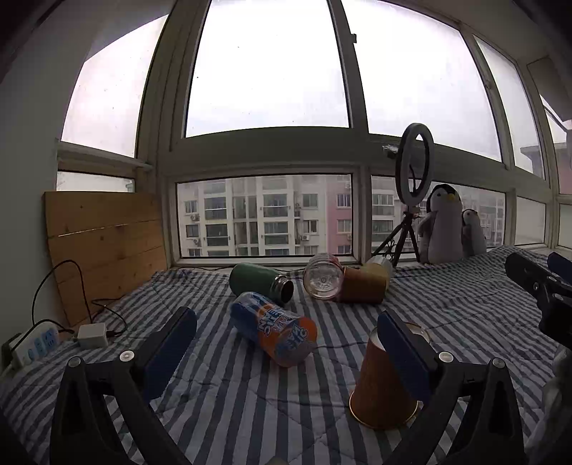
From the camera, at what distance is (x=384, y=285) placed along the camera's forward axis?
38.2 cm

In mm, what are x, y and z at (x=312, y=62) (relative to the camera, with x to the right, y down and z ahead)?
(98, -685, 615)

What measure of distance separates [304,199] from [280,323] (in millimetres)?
559

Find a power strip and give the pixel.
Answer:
[34,344]

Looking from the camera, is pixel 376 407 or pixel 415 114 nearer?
pixel 376 407

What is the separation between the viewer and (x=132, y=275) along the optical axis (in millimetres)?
506

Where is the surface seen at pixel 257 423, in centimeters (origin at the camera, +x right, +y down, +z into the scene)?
(-2.7, 16.3, 15.0)

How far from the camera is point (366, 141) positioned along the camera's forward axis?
2.120 ft

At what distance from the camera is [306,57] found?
0.612 meters

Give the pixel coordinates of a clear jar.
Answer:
[322, 277]

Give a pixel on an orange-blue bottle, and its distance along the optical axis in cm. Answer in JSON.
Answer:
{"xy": [277, 334], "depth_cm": 22.4}

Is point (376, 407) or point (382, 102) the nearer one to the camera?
point (376, 407)

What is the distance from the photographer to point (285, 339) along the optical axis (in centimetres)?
22.4

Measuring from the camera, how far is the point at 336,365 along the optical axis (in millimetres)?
235

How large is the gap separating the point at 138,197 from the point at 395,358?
0.719 metres

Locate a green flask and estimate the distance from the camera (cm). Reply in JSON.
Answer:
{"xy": [259, 280], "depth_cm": 41.6}

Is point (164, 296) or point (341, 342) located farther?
point (164, 296)

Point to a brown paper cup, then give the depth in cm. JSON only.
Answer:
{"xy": [378, 390], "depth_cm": 13.7}

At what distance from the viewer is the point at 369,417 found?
140mm

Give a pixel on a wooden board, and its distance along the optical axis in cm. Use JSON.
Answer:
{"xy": [103, 243], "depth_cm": 40.1}

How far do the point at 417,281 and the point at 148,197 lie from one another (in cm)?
83.8

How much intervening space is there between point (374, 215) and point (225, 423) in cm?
73.6

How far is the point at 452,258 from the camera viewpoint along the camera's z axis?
604mm
